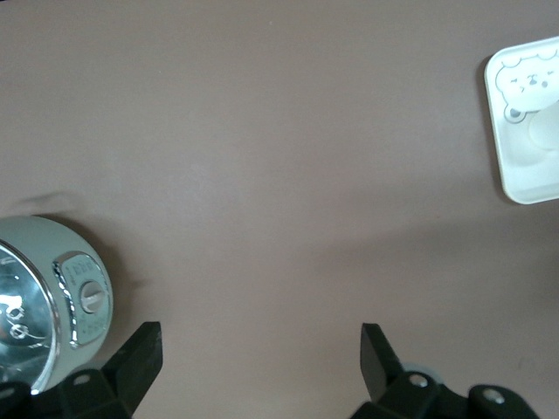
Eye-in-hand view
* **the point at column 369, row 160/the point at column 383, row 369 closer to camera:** The point at column 383, row 369.
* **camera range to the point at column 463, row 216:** 497 millimeters.
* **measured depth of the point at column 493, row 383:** 513 millimeters.
